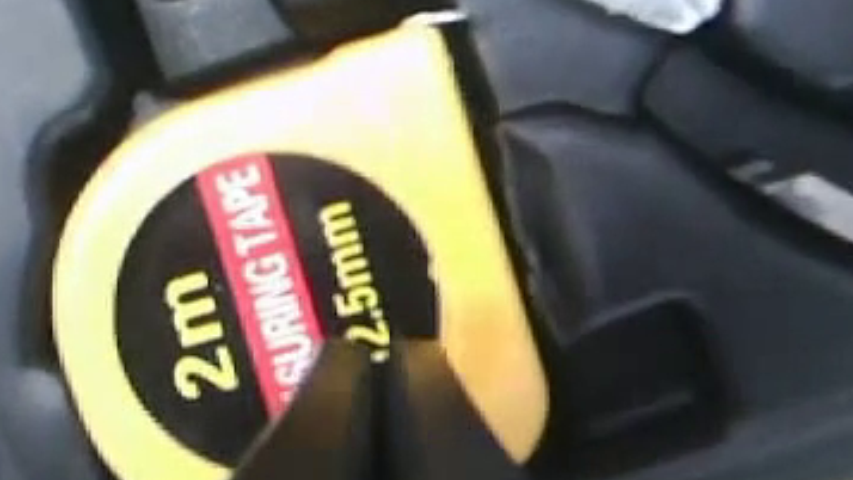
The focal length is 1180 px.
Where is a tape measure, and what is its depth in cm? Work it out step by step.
Location: (299, 206)
Edge pixels: (64, 360), (499, 231)
Size in the image = √((499 - 64)² + (360 - 231)²) = 454 px
True size ≈ 5.7 cm
Depth = focal length · true size / size in the image = 1180 · 5.7 / 454 = 14.8 cm
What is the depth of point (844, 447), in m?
0.146
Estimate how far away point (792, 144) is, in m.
0.158
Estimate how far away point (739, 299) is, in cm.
14.6
